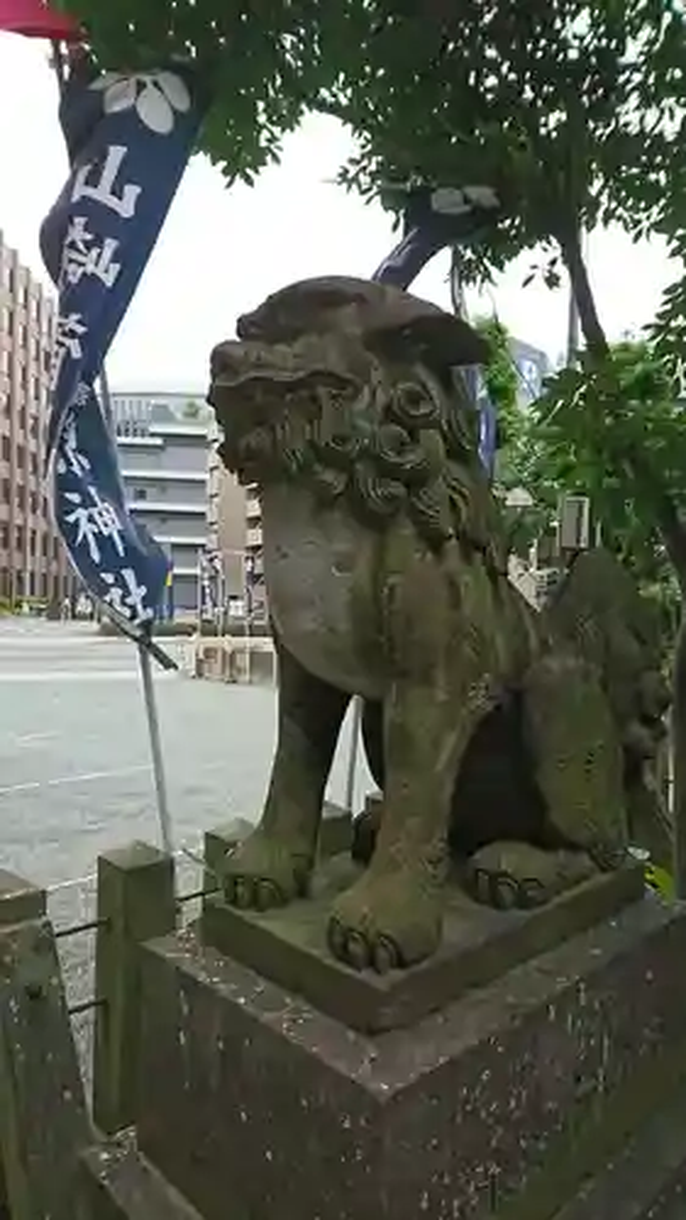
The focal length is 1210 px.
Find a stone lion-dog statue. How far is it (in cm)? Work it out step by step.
Location: (399, 620)
Endpoints: (321, 279), (433, 952)
Apparent size = √((433 − 321)² + (952 − 279)²) = 682 px
Physical size ≈ 100.6 cm
Depth = focal length × physical size ÷ apparent size = 1210 × 100.6 ÷ 682 = 178.5 cm
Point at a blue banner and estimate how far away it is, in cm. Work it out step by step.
Location: (96, 301)
Endpoints: (96, 599), (120, 76)
Apparent size = √((120 − 96)² + (599 − 76)²) = 524 px
Physical size ≈ 126.2 cm
Depth = focal length × physical size ÷ apparent size = 1210 × 126.2 ÷ 524 = 291.4 cm
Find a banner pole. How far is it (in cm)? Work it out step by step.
Location: (150, 689)
Endpoints: (106, 372), (169, 855)
Apparent size = √((169 − 106)² + (855 − 372)²) = 487 px
Physical size ≈ 128.2 cm
Depth = focal length × physical size ÷ apparent size = 1210 × 128.2 ÷ 487 = 318.5 cm
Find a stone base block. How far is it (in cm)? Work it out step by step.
Location: (416, 986)
Endpoints: (206, 943), (640, 894)
Apparent size = √((640 − 206)² + (943 − 894)²) = 437 px
Physical size ≈ 64.9 cm
Depth = focal length × physical size ÷ apparent size = 1210 × 64.9 ÷ 437 = 179.7 cm
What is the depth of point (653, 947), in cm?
205.7
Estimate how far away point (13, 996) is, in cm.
207.5
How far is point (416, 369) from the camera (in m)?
1.80
